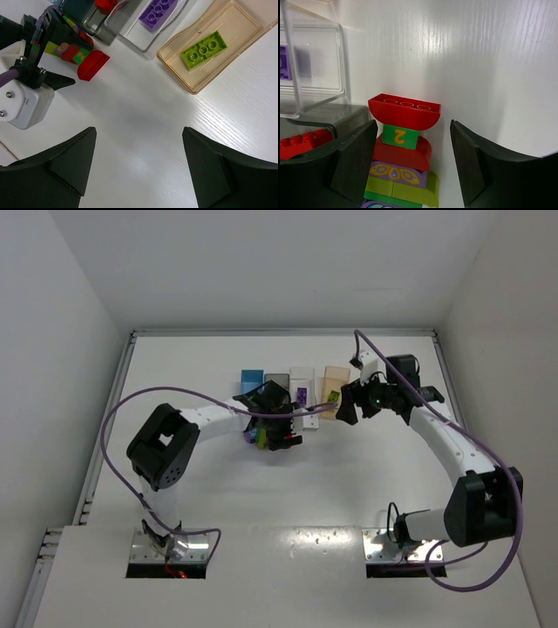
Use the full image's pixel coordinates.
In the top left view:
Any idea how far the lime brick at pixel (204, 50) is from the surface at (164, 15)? Estimated: 8.6 cm.
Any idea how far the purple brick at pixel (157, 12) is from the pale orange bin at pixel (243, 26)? Estimated: 14.0 cm.
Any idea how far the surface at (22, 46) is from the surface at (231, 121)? Estimated: 29.9 cm.
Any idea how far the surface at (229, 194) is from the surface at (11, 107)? Estimated: 16.4 cm.
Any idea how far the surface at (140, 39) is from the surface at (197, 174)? Estimated: 25.8 cm.
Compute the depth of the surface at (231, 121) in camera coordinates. It's roughly 27.8 cm from the lens.
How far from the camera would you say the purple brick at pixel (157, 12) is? 27.6 cm or so.
